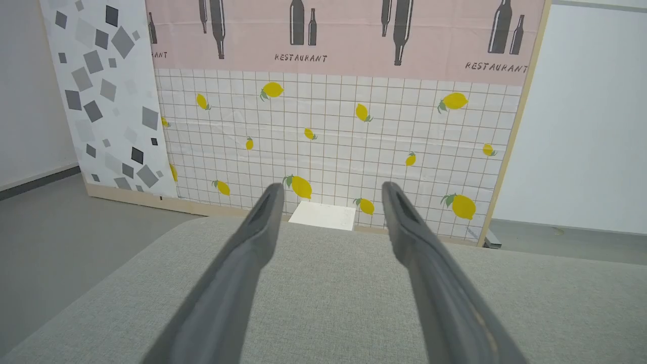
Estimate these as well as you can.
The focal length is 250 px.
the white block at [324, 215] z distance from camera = 91.0 centimeters.
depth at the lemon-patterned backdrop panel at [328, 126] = 87.6 centimeters.
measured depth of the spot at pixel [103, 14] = 87.9 centimeters.
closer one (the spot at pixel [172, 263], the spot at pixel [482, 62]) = The spot at pixel [172, 263].
